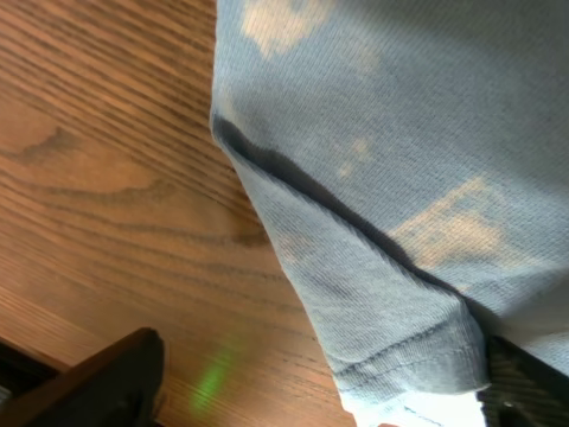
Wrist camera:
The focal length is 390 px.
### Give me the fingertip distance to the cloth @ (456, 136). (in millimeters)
roughly 60 millimeters

